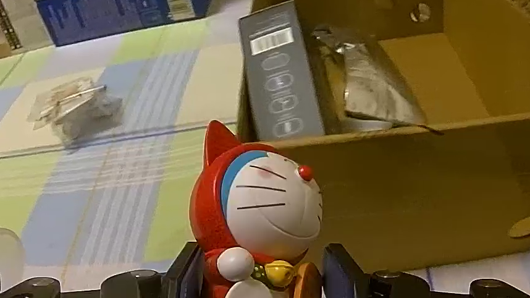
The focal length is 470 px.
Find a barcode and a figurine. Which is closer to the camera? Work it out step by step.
Barcode: at (265, 42), depth ≈ 30.9 cm
Figurine: at (256, 207), depth ≈ 12.6 cm
Comparison: 12.6 < 30.9
Closer to the camera: figurine
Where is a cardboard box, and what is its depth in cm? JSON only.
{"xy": [482, 182], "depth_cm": 25.1}
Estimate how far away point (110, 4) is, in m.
0.690
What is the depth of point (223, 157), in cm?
13.7
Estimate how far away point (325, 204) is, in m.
0.267
